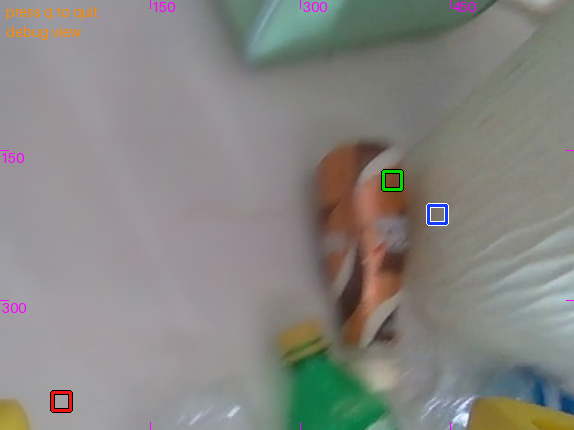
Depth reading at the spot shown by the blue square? I'd say 41.3 cm.
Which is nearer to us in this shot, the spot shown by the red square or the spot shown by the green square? The nearer one is the spot shown by the red square.
